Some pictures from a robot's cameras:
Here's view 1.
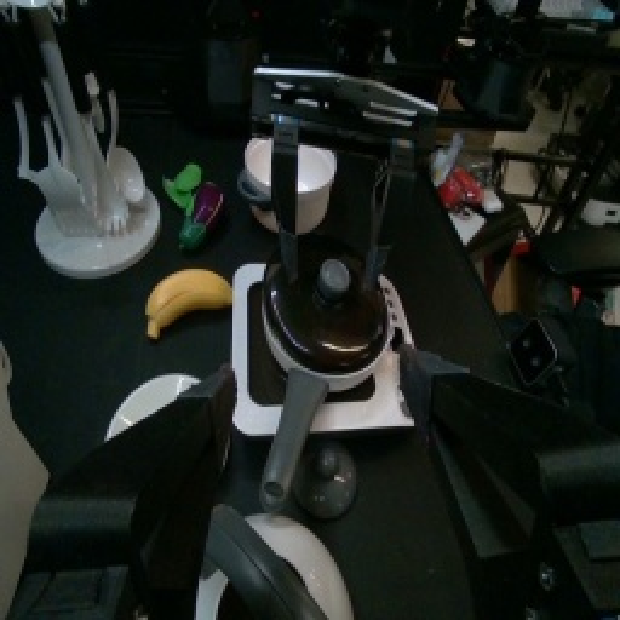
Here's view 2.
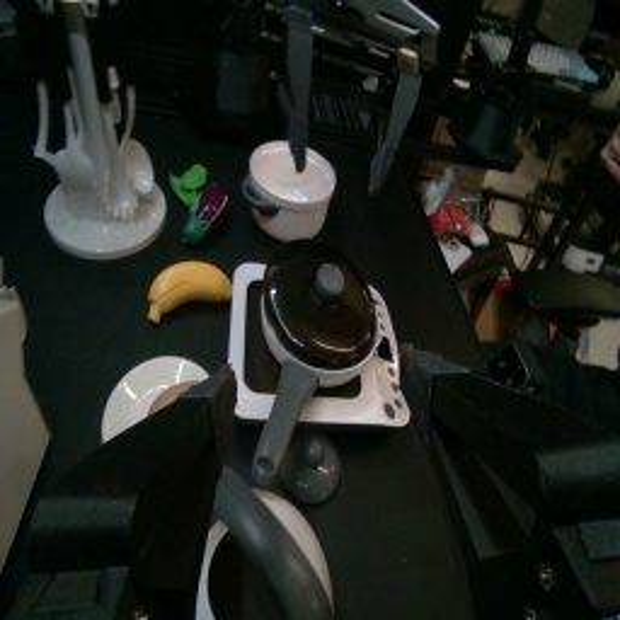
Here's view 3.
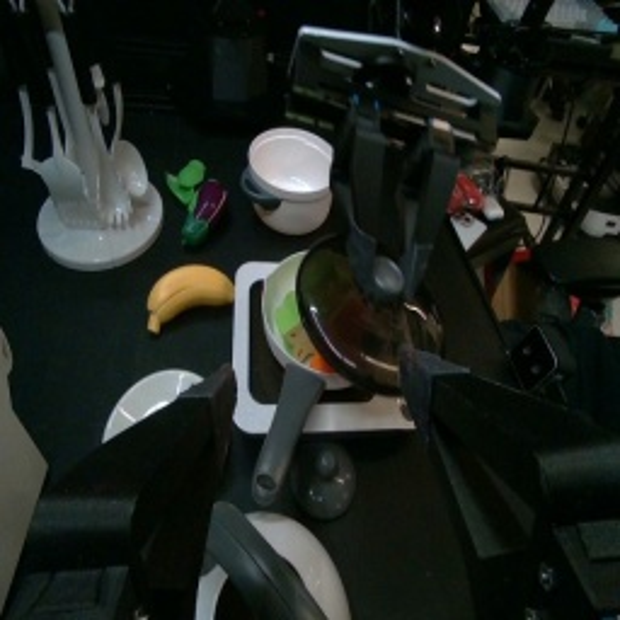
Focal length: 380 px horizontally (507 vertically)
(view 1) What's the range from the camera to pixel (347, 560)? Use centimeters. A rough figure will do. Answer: 27
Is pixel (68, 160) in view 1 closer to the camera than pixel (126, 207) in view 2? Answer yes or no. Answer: Yes.
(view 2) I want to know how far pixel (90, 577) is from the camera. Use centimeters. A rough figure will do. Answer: 7
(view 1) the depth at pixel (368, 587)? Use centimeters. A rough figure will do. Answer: 27
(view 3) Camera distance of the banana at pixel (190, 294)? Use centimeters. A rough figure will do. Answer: 36
